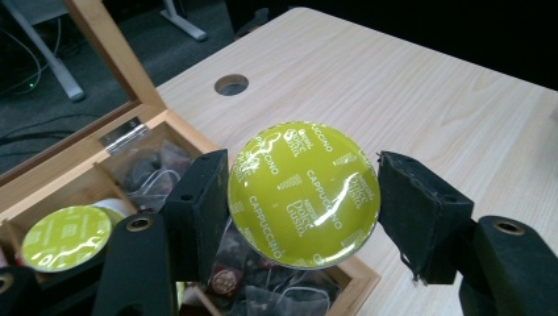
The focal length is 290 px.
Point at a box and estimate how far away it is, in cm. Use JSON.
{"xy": [62, 179], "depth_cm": 23.1}
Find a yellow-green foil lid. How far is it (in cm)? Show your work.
Position in the image: (304, 187)
Opposite edges: (229, 195), (379, 195)
Apparent size = 379 - 229 = 150 px
True size ≈ 4.5 cm
Depth = focal length × true size / apparent size = 290 × 4.5 / 150 = 8.7 cm
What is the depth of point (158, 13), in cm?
203.3
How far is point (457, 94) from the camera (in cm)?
37.3
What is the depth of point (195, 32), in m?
1.78
